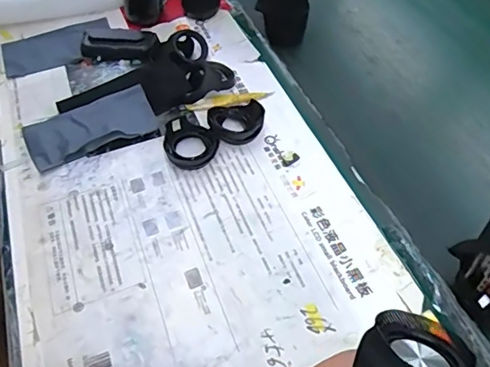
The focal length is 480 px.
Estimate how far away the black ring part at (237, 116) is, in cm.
60.4
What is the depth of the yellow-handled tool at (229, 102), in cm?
64.8
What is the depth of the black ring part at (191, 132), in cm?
58.1
